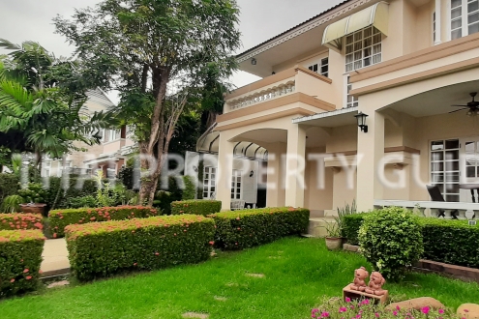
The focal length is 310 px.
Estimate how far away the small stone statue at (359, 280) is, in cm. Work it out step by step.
Edges: (363, 266), (357, 290)
Physical span ≈ 34.8 cm
Span in pixels = √((363 − 357)² + (290 − 266)²) = 25 px
Distance from the camera = focal length × physical span ÷ span in pixels = 310 × 34.8 ÷ 25 = 431.5 cm
